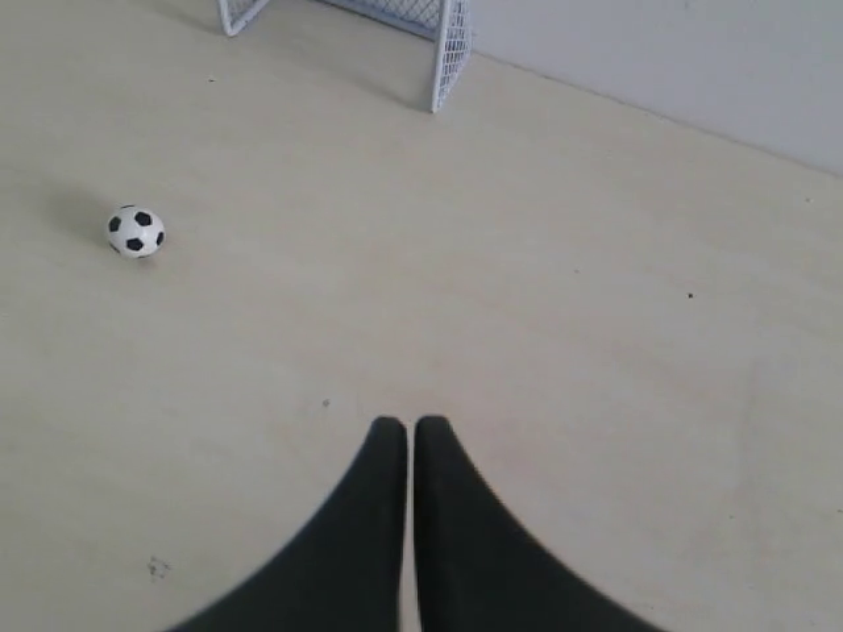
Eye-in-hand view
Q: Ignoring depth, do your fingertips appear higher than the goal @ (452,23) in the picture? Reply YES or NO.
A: NO.
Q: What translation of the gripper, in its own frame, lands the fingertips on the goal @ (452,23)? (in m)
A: Right 0.031 metres, up 0.089 metres and forward 0.436 metres.
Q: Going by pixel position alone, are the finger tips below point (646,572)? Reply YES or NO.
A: NO.
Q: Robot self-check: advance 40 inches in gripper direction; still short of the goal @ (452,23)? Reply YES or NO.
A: NO.
